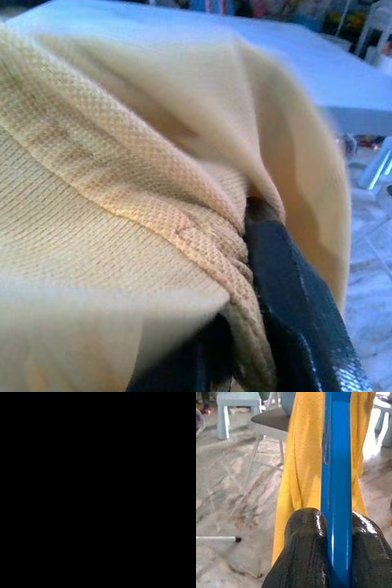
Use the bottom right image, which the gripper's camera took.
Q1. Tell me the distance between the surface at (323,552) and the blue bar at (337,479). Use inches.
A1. 0.8in

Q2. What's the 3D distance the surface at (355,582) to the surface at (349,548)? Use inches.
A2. 0.4in

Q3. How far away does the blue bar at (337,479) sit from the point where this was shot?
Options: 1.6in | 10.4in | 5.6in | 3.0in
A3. 3.0in

